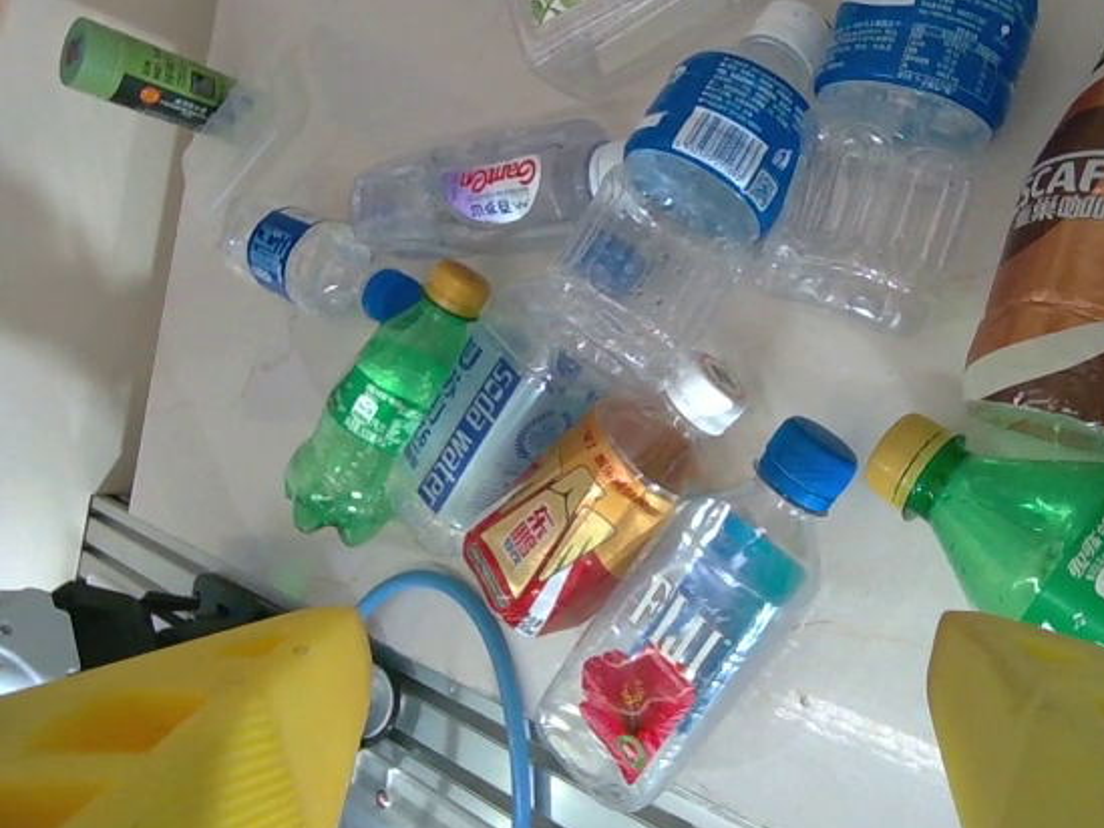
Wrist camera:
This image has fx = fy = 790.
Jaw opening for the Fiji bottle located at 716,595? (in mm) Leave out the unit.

56

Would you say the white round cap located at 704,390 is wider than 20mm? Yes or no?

yes

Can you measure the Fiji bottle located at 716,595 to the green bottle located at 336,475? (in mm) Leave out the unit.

227

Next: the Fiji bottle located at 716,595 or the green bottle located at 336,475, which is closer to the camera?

Fiji bottle

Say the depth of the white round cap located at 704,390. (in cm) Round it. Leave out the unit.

29

